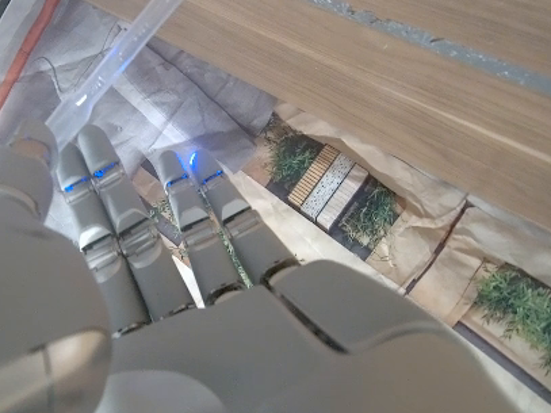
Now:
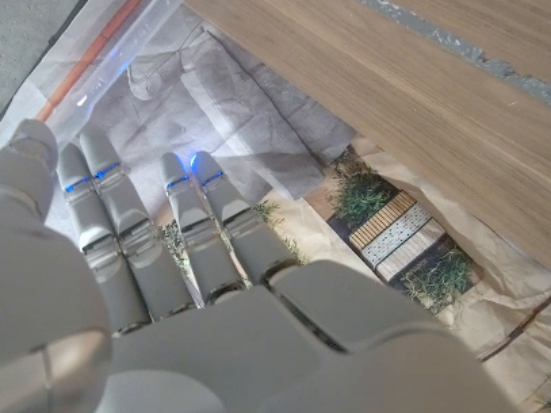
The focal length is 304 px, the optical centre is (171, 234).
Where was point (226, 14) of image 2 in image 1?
[137, 9]
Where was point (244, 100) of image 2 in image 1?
[171, 89]
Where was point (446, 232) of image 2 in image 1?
[369, 173]
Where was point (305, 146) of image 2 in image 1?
[235, 122]
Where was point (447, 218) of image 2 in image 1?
[368, 161]
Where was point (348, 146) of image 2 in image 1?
[272, 114]
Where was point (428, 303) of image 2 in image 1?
[365, 241]
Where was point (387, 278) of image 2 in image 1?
[327, 226]
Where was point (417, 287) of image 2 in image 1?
[354, 229]
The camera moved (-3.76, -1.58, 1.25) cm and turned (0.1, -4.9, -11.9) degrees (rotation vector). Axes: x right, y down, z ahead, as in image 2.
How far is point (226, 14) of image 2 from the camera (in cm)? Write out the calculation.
Match in image 1: (137, 9)
Lens distortion: small, but non-square pixels can throw off triangulation
Estimated depth ≈ 58.5 cm
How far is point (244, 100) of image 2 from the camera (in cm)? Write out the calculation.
Match in image 1: (171, 89)
Lens distortion: small, but non-square pixels can throw off triangulation
Estimated depth ≈ 63.6 cm
